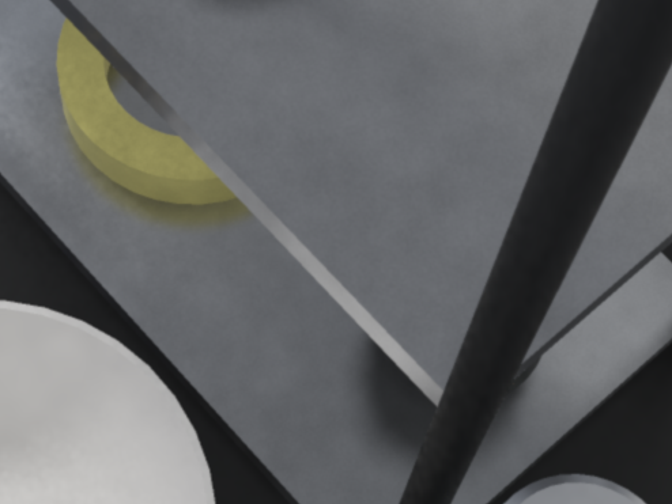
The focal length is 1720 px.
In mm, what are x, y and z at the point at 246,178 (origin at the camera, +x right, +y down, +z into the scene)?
(-25, -20, 477)

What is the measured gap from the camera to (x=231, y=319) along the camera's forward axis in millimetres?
708

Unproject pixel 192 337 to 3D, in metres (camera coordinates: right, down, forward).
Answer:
(-0.059, 0.035, 0.704)

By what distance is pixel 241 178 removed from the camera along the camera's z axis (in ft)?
1.566

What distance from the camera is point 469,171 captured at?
1.584 ft

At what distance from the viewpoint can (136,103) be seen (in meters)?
0.744

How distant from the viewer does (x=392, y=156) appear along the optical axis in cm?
48.3

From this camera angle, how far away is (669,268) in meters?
0.731

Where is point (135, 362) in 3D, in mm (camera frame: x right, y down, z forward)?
(-77, 42, 655)

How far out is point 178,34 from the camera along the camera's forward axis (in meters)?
0.494

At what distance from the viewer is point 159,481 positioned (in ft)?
2.185

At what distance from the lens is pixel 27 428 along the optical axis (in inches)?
27.09

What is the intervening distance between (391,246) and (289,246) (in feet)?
0.097
